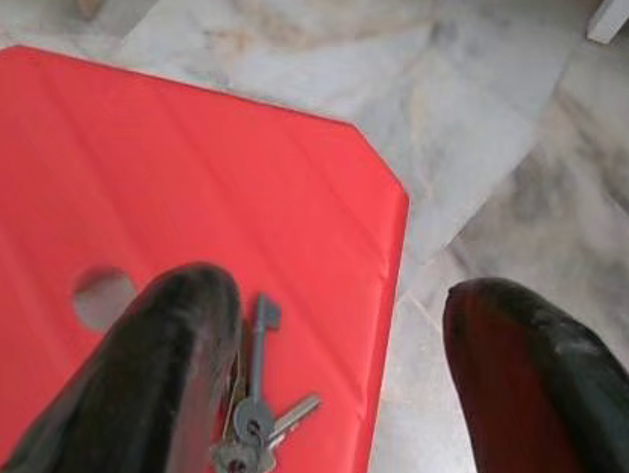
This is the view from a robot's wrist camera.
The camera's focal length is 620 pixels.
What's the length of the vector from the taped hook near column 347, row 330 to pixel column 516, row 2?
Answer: I can't tell, because I don't see any taped hook.
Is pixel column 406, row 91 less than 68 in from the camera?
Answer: Yes.
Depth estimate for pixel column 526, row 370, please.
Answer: Around 2.8 in.
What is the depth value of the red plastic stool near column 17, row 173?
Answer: Around 11.5 in.
